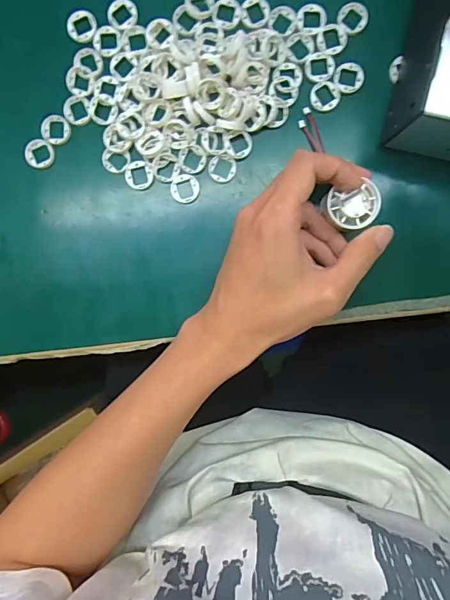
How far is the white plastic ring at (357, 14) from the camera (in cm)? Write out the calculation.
Endpoints: (352, 2), (352, 36)
Real span ≈ 2.6 cm
Apparent span = 36 - 2 = 34 px
Focal length ≈ 440 px
Distance = focal length × real span / apparent span = 440 × 2.6 / 34 = 33.6 cm
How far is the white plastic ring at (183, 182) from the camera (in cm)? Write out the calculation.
Endpoints: (185, 173), (185, 204)
Real span ≈ 2.4 cm
Apparent span = 204 - 173 = 31 px
Distance = focal length × real span / apparent span = 440 × 2.4 / 31 = 34.1 cm
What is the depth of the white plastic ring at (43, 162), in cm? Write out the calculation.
Endpoints: (24, 154), (55, 154)
Real span ≈ 2.5 cm
Apparent span = 55 - 24 = 31 px
Distance = focal length × real span / apparent span = 440 × 2.5 / 31 = 35.5 cm
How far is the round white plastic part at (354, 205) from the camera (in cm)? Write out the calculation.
Endpoints: (319, 204), (381, 204)
Real span ≈ 4.4 cm
Apparent span = 381 - 319 = 62 px
Distance = focal length × real span / apparent span = 440 × 4.4 / 62 = 31.2 cm
